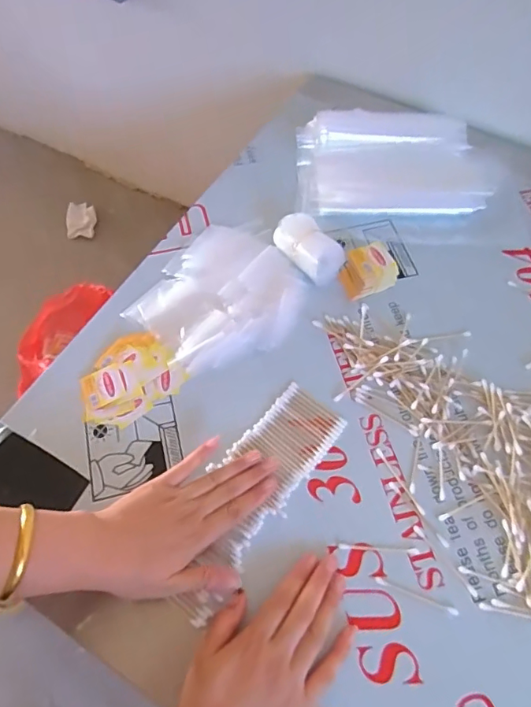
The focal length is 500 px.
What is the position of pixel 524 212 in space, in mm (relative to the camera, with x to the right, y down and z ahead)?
(338, -184, 656)

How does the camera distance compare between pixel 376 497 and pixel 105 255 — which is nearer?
pixel 376 497

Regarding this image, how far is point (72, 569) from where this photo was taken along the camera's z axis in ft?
1.208

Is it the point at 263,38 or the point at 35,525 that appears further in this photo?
the point at 263,38

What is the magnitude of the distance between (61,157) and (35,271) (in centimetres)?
44.7

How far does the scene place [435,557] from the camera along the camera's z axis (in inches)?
17.70

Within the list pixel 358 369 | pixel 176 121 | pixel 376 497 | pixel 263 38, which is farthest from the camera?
pixel 176 121

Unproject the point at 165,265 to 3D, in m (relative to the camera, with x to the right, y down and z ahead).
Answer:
(-0.121, -0.106, 0.608)

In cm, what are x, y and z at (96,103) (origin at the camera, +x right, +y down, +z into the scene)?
(-45.8, -67.7, 136.1)

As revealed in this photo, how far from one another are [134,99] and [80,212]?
34.5cm

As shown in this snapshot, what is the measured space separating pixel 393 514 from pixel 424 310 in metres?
0.237

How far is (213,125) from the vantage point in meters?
1.353

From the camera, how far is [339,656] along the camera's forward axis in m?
0.407

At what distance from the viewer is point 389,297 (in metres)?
0.589

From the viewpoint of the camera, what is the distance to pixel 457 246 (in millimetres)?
635

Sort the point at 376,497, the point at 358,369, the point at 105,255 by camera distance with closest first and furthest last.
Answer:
the point at 376,497 < the point at 358,369 < the point at 105,255

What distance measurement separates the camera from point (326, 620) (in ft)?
1.349

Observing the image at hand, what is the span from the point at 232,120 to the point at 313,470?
113.3cm

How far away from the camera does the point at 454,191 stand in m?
0.658

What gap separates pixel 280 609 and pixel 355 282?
1.154 feet

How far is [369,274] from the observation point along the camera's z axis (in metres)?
0.561

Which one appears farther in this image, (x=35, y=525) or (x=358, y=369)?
(x=358, y=369)

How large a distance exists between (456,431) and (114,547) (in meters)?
0.334
